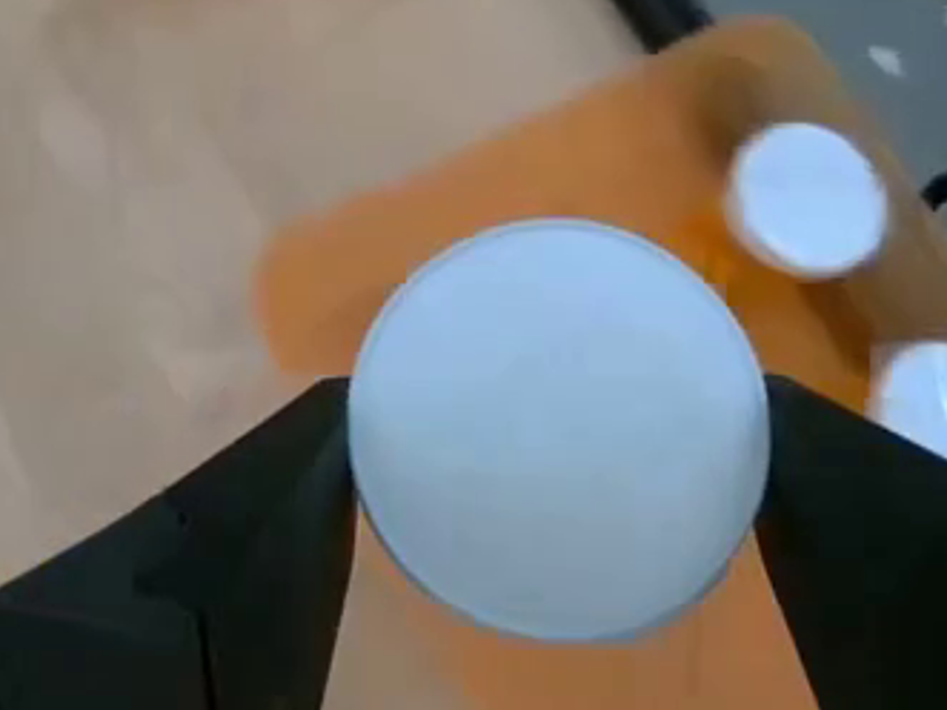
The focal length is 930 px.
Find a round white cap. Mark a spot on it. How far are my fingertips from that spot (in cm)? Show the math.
Where the fingertips would meet: pixel (545, 410), depth ≈ 10.9 cm
Round white cap: pixel (556, 382), depth ≈ 10.0 cm
Forward = object depth - fingertip depth = 10.0 - 10.9 = -0.9 cm
Right of the fingertips ≈ 0.0 cm
Down from the fingertips ≈ -0.5 cm
Distance = sqrt(forward^2 + right^2 + down^2) = sqrt((-0.9)^2 + 0.0^2 + (-0.5)^2) = 1.0 cm
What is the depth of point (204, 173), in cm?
30.4
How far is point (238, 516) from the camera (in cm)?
7.0
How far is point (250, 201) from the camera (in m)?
0.303
